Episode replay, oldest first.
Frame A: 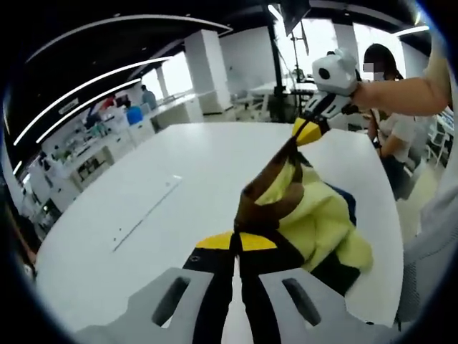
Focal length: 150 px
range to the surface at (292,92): 60.8 cm
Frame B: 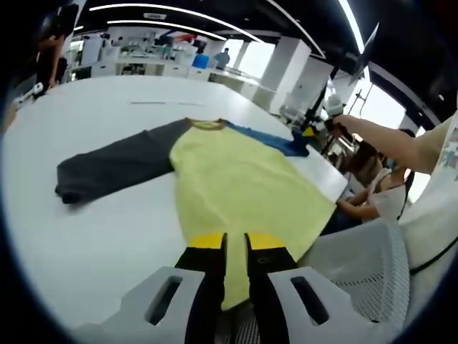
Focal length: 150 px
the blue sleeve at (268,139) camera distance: 50.8 cm
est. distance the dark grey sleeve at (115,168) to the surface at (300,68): 484.2 cm
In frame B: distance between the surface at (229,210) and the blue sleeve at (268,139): 34.4 cm
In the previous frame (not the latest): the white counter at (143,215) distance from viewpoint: 32.9 cm
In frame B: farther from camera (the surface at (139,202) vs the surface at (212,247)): the surface at (139,202)
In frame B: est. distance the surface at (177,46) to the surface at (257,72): 321.9 cm
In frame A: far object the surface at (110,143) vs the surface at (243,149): the surface at (110,143)
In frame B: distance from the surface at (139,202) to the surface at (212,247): 15.5 cm
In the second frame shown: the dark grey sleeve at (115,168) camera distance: 19.6 cm
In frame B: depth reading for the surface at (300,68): 340.9 cm
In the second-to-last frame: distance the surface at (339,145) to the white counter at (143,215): 62.2 cm
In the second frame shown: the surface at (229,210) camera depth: 23.2 cm
